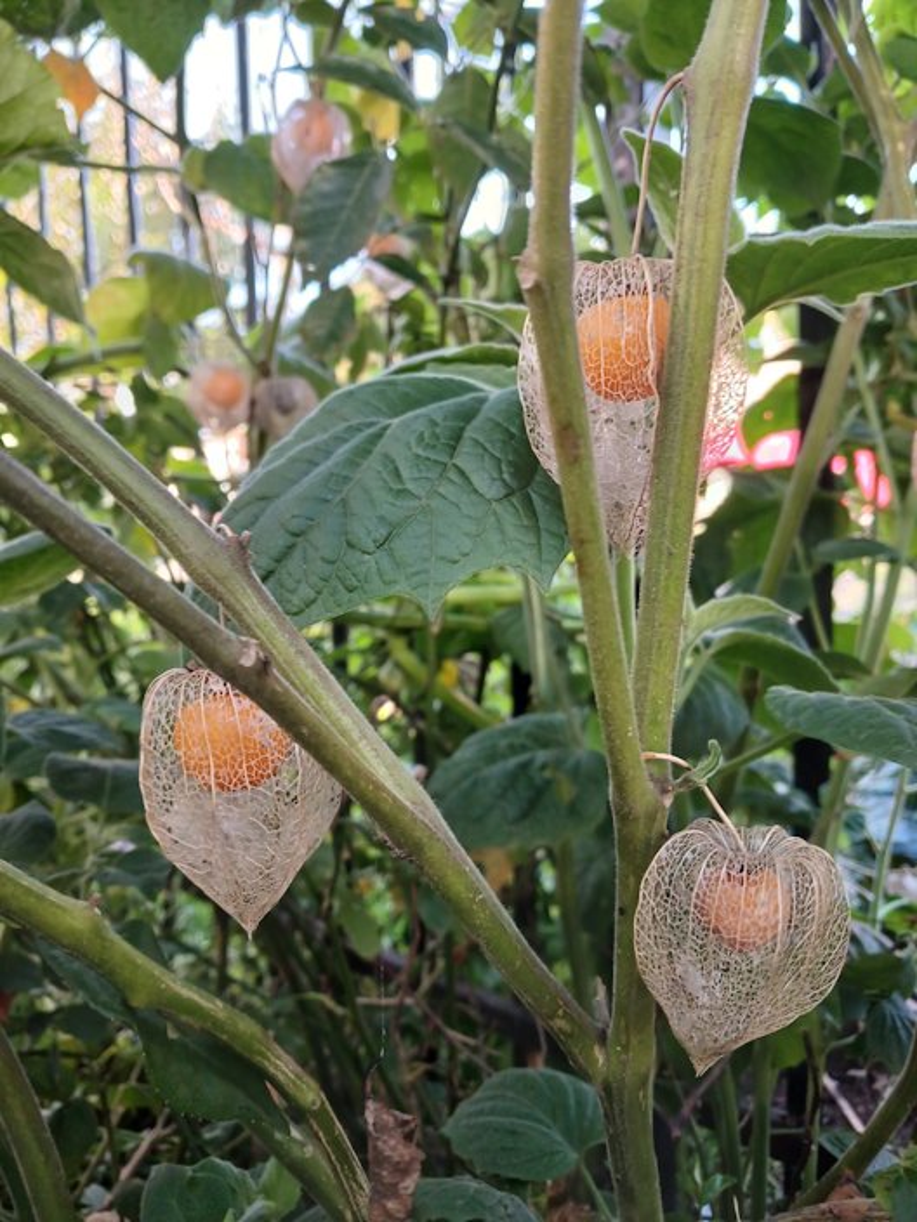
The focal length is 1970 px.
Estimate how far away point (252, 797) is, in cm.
28.2
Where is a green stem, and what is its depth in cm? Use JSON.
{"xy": [813, 448], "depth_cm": 41.4}
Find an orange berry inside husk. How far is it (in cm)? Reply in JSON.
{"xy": [228, 743], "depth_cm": 28.5}
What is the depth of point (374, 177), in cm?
44.4
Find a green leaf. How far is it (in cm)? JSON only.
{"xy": [398, 499], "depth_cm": 30.3}
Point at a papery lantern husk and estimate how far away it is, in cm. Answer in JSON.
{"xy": [631, 384], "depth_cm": 27.4}
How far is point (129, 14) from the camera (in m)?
0.393
